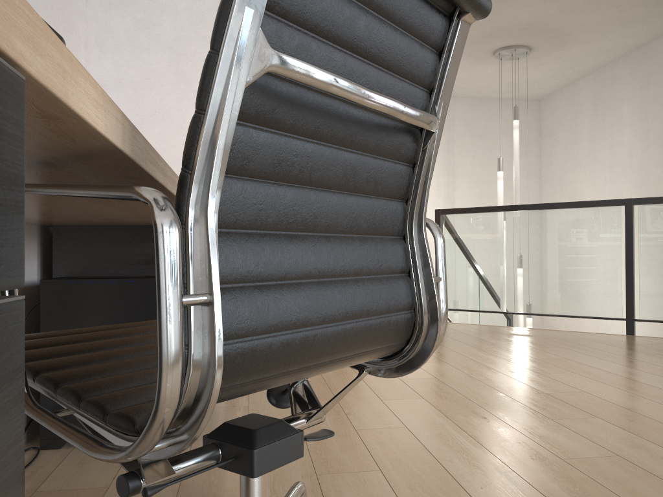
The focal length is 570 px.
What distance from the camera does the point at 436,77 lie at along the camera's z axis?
2.90 ft

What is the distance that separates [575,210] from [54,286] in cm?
385

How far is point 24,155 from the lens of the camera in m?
0.33

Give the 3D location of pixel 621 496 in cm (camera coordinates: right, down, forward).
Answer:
(71, 61, 141)

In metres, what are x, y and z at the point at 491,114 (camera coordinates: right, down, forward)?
(2.16, -1.80, 7.75)

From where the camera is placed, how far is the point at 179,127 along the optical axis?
2675 millimetres

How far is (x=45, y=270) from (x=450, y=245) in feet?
12.0

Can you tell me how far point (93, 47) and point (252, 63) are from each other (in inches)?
94.3

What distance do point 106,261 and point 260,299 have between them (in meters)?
1.55

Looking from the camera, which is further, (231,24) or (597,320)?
(597,320)

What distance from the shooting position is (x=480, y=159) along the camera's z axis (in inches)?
304

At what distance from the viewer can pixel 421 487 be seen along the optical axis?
1472 millimetres

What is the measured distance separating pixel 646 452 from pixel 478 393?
2.62 feet

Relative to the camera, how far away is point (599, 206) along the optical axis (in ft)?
14.2

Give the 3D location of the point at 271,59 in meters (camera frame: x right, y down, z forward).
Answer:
(-0.06, -0.19, 0.57)

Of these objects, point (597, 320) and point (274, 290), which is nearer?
point (274, 290)

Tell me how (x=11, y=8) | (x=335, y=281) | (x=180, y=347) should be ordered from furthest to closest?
(x=335, y=281) → (x=180, y=347) → (x=11, y=8)

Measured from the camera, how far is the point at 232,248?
62 centimetres

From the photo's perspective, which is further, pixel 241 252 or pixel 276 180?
pixel 276 180

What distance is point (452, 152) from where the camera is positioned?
25.0 ft

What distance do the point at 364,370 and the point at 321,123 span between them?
0.46 meters

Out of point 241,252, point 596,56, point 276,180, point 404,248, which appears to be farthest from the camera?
point 596,56

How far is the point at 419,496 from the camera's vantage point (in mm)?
1418
